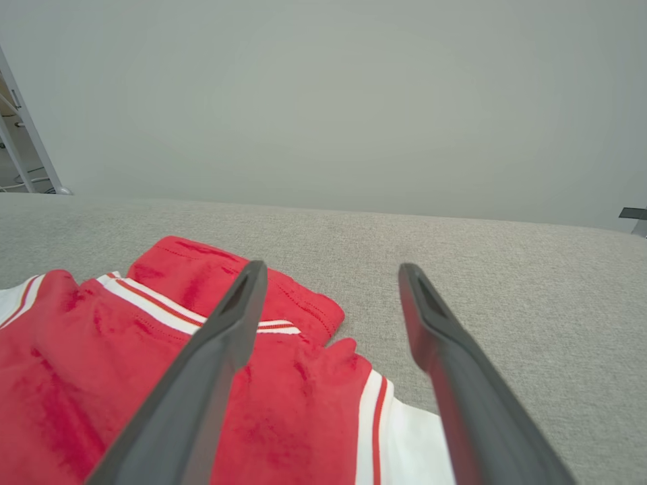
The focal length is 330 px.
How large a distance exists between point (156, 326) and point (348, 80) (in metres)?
0.462

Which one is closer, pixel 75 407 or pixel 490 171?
pixel 75 407

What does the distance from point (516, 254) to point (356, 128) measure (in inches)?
13.46

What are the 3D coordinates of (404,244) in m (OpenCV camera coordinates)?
(0.081, 0.002, 0.331)

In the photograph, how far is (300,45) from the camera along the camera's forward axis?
0.500m

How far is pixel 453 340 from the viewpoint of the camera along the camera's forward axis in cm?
7.7

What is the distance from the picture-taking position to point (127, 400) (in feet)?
0.521

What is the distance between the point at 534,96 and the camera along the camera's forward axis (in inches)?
19.25

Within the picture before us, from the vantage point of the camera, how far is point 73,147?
0.678m

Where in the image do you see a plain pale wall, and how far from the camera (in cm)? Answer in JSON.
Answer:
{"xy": [328, 101], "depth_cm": 54.1}

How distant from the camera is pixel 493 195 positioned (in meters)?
0.586

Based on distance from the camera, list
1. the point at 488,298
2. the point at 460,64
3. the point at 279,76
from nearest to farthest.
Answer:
1. the point at 488,298
2. the point at 460,64
3. the point at 279,76

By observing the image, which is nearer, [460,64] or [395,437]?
[395,437]

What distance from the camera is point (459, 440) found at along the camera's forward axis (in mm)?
64

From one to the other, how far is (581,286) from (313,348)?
0.241 meters

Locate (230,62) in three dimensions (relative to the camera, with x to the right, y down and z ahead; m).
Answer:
(-0.151, -0.293, 0.531)

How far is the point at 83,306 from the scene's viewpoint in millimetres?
212

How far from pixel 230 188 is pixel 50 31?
40.7 cm
